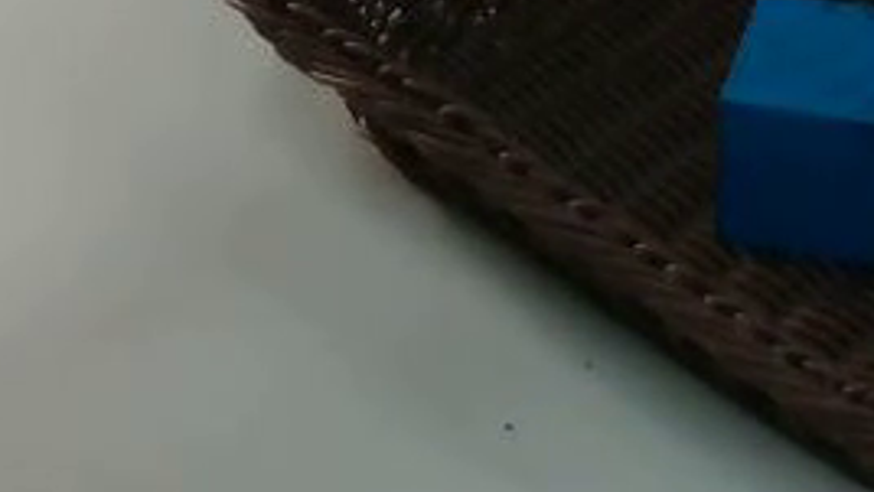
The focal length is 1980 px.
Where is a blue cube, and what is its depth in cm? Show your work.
Pixel: (826, 83)
Edge pixels: (803, 255), (837, 0)
Size in pixels = √((837 − 803)² + (255 − 0)²) = 257 px
Real size ≈ 6.9 cm
Depth = focal length × real size ÷ size in pixels = 1980 × 6.9 ÷ 257 = 53.2 cm
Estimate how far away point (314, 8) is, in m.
0.551
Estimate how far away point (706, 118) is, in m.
0.593
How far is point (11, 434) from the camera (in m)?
0.536
